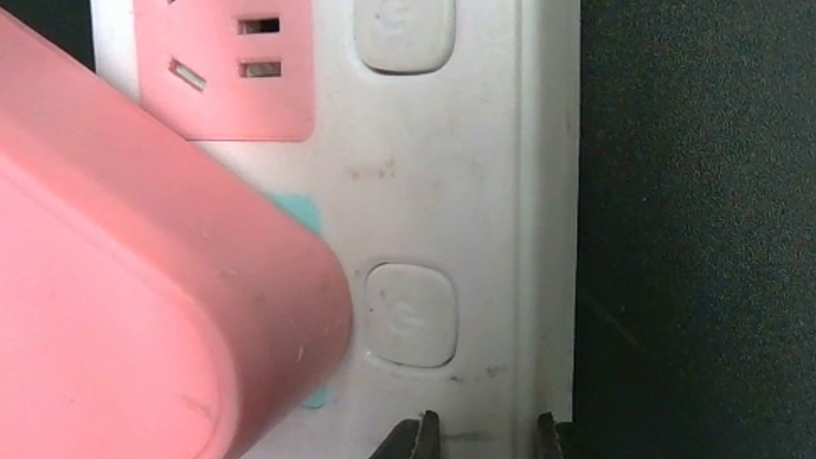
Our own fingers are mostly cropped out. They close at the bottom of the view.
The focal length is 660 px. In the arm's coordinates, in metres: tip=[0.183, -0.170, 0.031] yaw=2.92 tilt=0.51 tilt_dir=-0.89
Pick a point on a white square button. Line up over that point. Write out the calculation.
White square button: at (406, 14)
Going straight down, the gripper lands at: (489, 456)
Gap right in the picture ≈ -0.009 m
Gap up in the picture ≈ 0.061 m
Picture right, in the arm's axes = (cos(yaw), sin(yaw)) = (cos(2.92), sin(2.92)) = (-0.976, 0.220)
Picture up, in the arm's axes = (-sin(yaw), cos(yaw)) = (-0.220, -0.976)
Move = gap right × picture right + gap up × picture up = -0.009 × (-0.976, 0.220) + 0.061 × (-0.220, -0.976) = (-0.005, -0.062) m
New position = tip + move = (0.183, -0.170) + (-0.005, -0.062) = (0.178, -0.232) m
Distance to move = √((-0.005)² + (-0.062)²) = 0.062 m
Already lined up (within 0.02 m)? 0.062 ≥ 0.02, so no
